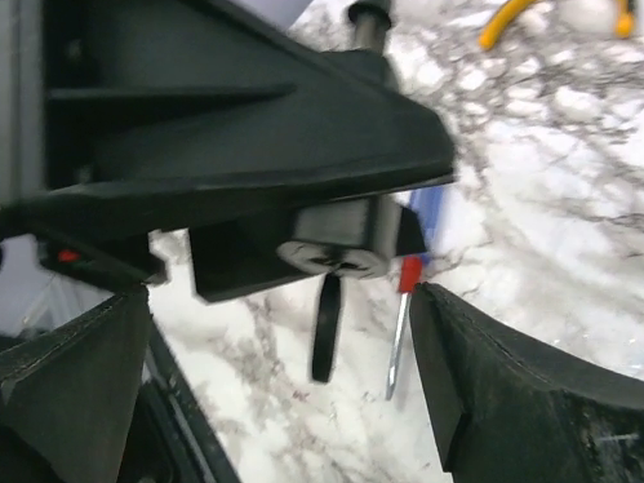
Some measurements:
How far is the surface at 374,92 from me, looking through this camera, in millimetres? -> 105 mm
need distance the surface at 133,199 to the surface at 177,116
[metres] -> 0.024 m
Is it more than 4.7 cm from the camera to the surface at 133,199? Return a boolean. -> true
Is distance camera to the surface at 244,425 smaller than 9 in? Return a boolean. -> false
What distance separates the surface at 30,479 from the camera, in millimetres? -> 82 mm
